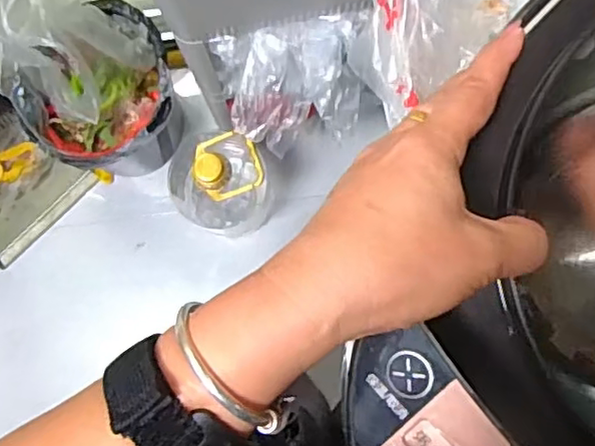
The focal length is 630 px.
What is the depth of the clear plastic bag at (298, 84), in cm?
78.4
